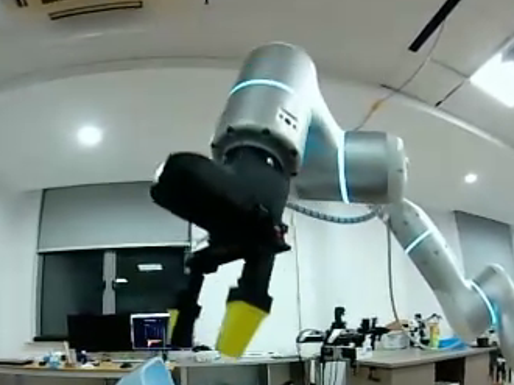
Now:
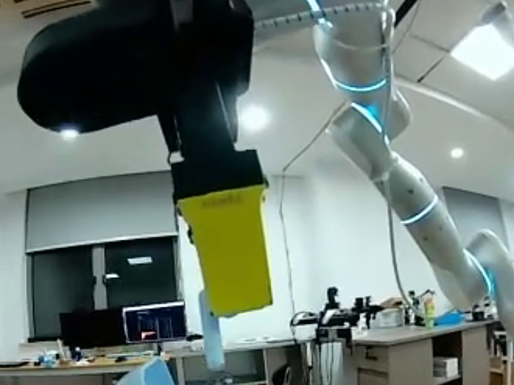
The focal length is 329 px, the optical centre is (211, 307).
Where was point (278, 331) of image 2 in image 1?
[283, 347]
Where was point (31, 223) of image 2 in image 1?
[45, 223]
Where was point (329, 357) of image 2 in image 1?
[332, 376]
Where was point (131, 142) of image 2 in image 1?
[151, 151]
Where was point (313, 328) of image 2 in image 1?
[319, 346]
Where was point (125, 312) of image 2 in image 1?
[133, 318]
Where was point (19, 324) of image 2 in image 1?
[26, 323]
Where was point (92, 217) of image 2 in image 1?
[106, 221]
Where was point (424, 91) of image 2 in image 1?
[442, 115]
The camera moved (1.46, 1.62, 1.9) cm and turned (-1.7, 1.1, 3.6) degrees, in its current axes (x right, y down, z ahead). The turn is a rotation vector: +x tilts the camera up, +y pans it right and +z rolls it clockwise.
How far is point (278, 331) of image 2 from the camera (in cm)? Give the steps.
In image 1: (283, 347)
Lens distortion: small
With the camera's turn undone = (283, 347) rotated by (1.7, -1.1, -3.6) degrees = (278, 333)
Disparity in y = 333 − 331 = 2 px, too small to triangulate
Depth by eye ≈ 304.1 cm
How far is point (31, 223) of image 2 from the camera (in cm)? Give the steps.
In image 1: (45, 223)
Lens distortion: too large to triangulate
Depth by eye ≈ 294.9 cm
